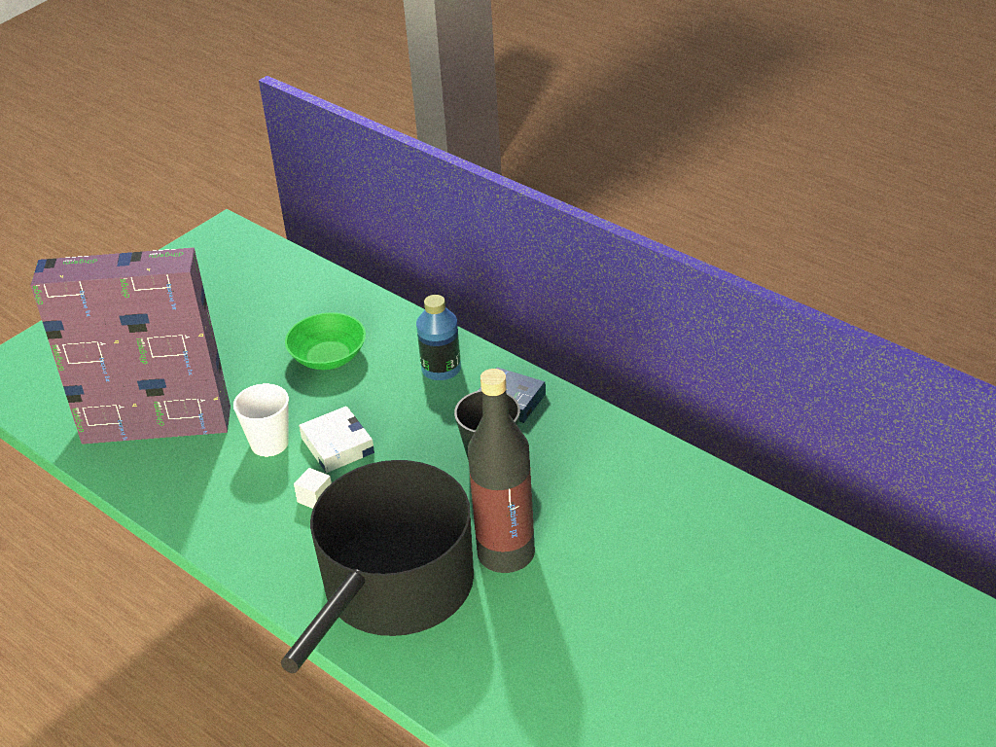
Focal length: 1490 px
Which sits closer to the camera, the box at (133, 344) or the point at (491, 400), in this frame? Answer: point at (491, 400)
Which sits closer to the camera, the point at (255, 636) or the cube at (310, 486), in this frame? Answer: cube at (310, 486)
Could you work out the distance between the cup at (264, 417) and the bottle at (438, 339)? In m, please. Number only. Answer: 0.28
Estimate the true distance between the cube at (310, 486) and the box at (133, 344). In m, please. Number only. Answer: 0.32
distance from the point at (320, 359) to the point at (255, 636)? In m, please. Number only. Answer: 0.73
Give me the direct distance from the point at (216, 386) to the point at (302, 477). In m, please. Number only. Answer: 0.19
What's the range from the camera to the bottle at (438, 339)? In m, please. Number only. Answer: 2.17
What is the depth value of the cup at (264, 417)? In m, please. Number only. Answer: 2.14
